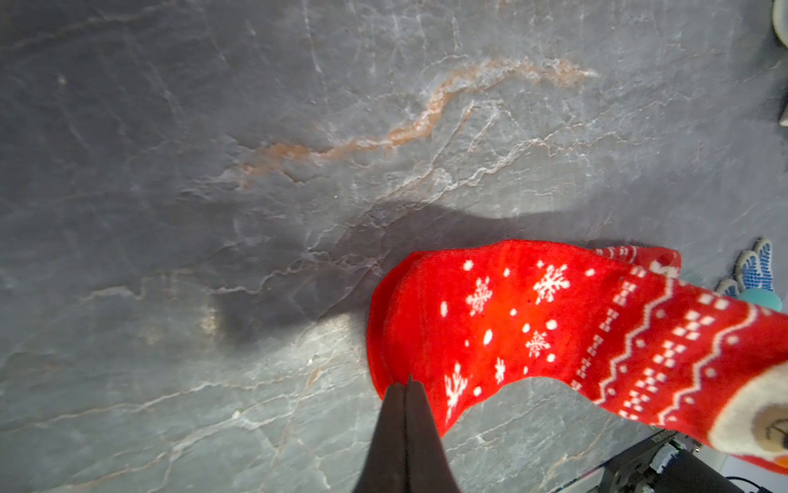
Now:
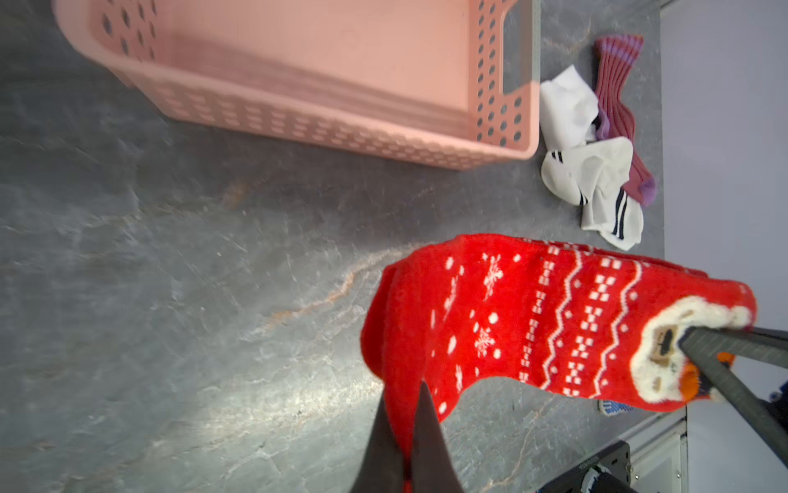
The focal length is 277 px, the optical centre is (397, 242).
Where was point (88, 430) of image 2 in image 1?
out of view
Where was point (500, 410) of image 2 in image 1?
hidden
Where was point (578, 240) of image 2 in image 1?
[766, 141]
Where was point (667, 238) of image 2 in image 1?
out of view
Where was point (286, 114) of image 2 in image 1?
out of view
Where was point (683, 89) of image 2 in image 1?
out of view
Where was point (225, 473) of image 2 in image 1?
[167, 451]
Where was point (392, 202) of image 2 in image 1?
out of view
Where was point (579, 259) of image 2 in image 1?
moved
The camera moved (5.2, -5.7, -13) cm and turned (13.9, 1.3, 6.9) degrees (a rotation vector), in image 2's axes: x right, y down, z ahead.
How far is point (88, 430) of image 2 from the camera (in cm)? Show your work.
Same point in image 1: out of view, so can't triangulate
Depth by eye ≈ 18.0 cm
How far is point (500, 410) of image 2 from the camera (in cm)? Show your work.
Same point in image 1: hidden, so can't triangulate
Depth by eye ≈ 33.2 cm
